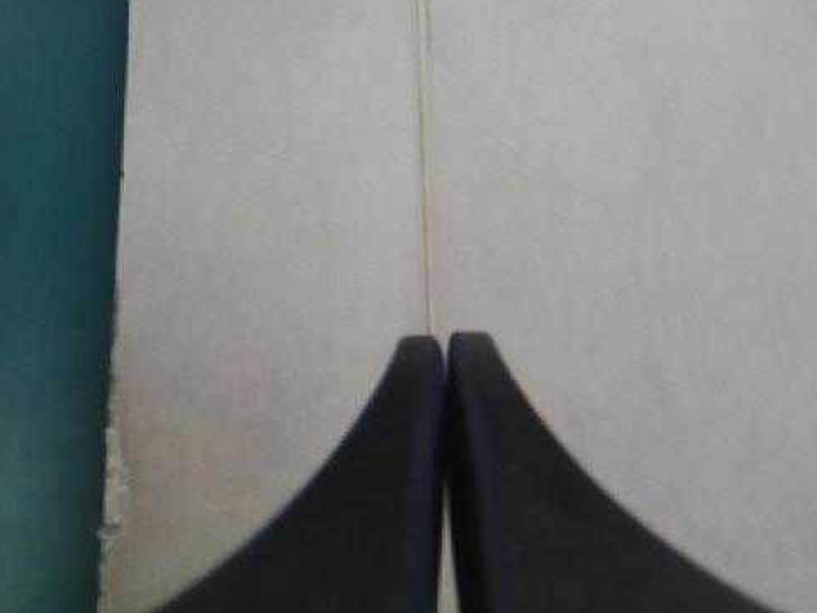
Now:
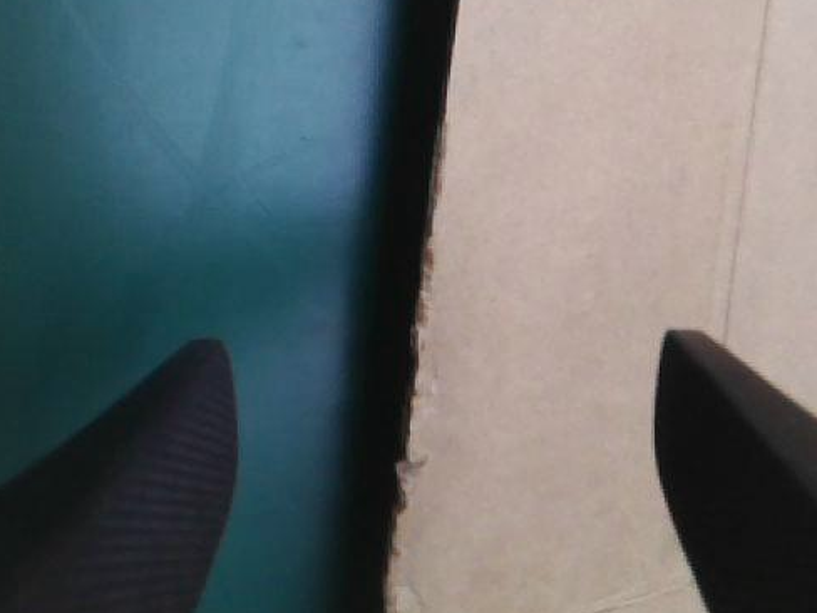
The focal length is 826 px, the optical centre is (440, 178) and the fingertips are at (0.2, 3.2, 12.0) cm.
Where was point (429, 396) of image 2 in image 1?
[121, 477]
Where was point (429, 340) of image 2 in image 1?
[117, 437]
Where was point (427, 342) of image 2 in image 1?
[116, 438]
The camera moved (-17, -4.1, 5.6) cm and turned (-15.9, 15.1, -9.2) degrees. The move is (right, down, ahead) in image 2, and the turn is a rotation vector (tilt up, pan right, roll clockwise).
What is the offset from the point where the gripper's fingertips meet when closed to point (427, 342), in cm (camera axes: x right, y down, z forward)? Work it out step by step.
In image 1: (116, 438)
Lens distortion: small
Corrected for the turn = (116, 438) rotated by (15.9, -15.1, 9.2) degrees = (-175, 142)
Shift in x = -175 − 427 = -602 px
Pixels from centre = -175 − 440 = -615 px
Depth = (focal length × move right − pixels from centre × move ahead) ÷ shift = (826 × (-17) − (-615) × 5.6) ÷ (-602) = (-14042 − (-3444)) ÷ (-602) = -10598 ÷ (-602) = 17.6 cm
Right of the camera = (x − centre x) × depth ÷ focal length = (427 − 440) × 17.6 ÷ 826 = -0.3 cm
Down from the camera = (y − centre y) × depth ÷ focal length = (342 − 178) × 17.6 ÷ 826 = 3.5 cm
Offset = (right, down, depth) − fingertips = (-0.3, 3.5, 17.6) − (0.2, 3.2, 12.0) = (-0.5, 0.3, 5.6) cm
Between the fingers? no
